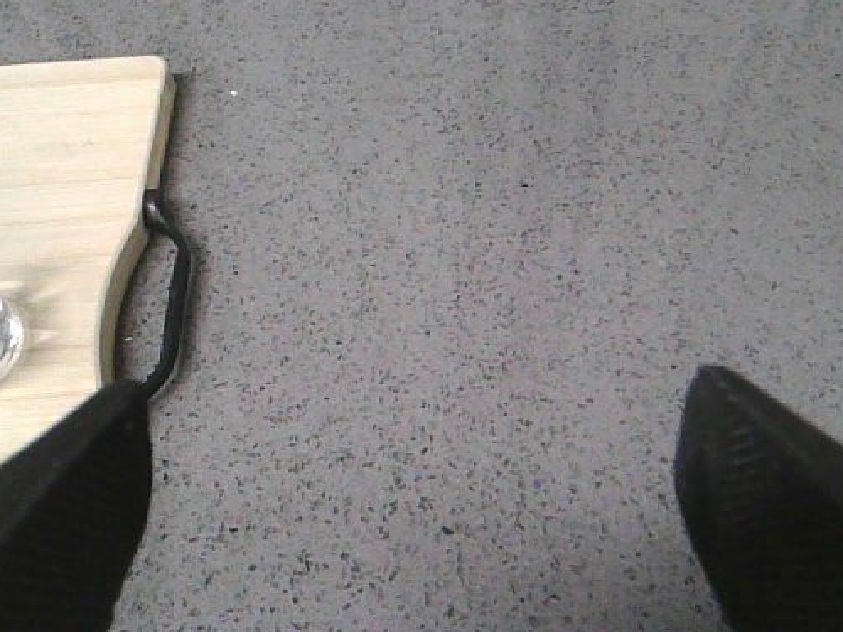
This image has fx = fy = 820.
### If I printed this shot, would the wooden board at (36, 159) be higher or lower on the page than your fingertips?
higher

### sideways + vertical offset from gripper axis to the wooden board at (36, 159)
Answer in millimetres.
168 millimetres to the left / 37 millimetres down

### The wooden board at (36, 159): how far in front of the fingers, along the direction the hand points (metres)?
0.256 metres

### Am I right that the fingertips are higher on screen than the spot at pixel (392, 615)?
yes

